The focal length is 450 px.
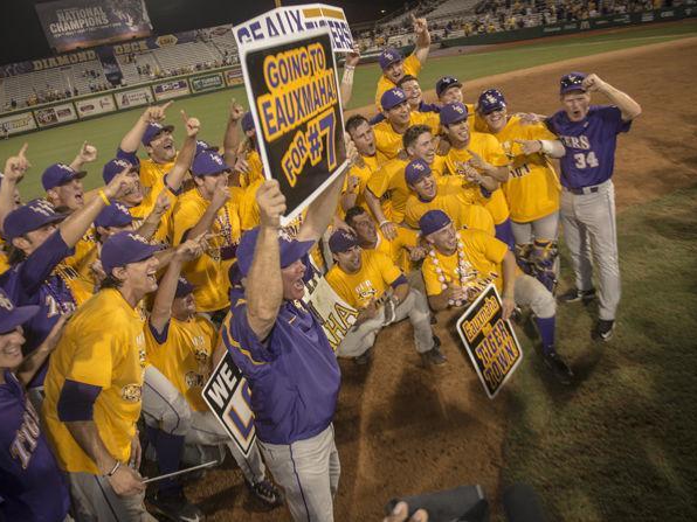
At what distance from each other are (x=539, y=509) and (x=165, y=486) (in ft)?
12.7

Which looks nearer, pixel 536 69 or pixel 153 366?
pixel 153 366

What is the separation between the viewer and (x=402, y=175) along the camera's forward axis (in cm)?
623

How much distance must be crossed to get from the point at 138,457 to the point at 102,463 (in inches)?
24.8

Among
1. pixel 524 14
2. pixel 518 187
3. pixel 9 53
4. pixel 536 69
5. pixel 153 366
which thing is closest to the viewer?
pixel 153 366

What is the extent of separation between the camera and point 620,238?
7254mm

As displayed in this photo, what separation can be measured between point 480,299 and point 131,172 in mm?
4696

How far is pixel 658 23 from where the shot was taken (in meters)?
27.4

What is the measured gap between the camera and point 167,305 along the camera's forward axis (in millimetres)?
3905

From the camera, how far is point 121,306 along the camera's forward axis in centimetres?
320

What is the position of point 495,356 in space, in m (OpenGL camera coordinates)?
(1.41, -0.92, -4.32)

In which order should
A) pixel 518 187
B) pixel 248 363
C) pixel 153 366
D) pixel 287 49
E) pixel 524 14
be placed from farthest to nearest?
pixel 524 14 > pixel 518 187 > pixel 153 366 > pixel 248 363 > pixel 287 49

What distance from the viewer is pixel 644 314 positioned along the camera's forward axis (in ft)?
18.2

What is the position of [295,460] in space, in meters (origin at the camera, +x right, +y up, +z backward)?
(-0.34, -1.29, -2.88)

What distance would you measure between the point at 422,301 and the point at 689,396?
2.77 m

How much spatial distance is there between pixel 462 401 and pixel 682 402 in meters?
2.03

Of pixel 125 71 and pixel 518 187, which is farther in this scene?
pixel 125 71

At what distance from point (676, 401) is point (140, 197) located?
656 cm

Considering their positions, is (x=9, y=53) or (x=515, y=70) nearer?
(x=515, y=70)

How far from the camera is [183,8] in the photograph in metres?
53.0

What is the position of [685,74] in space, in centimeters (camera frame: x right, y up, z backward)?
(1175, 652, -1567)

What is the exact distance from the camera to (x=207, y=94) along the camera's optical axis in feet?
117

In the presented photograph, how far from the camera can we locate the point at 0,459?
2.60 m
